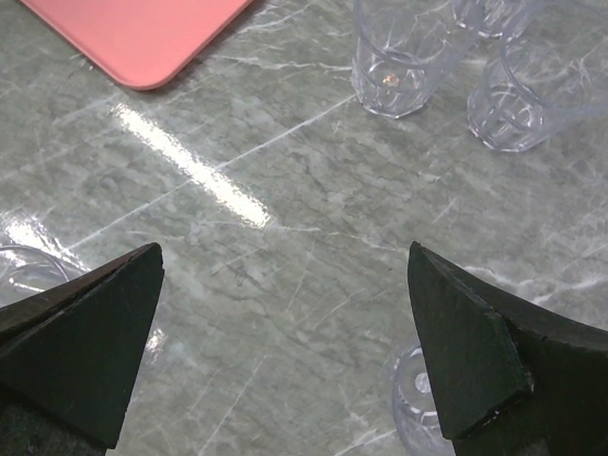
Operator: How far to go forward till I'm level with the pink tray at <139, 6>?
(a) 181 millimetres
(b) 305 millimetres
Robot: (b) 305 millimetres
Operator: Should the jaws be shifted right to match up with the pink tray at <139, 6>?
(a) No
(b) Yes
Robot: (a) No
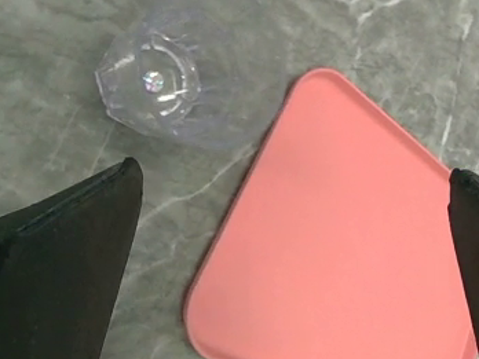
Operator: How far to go forward till I'm level with the pink tray at <326, 295>?
(a) 74 millimetres
(b) 140 millimetres
Robot: (a) 74 millimetres
Operator: Should the jaws be shifted right to match up with the pink tray at <326, 295>?
(a) No
(b) Yes
Robot: (b) Yes
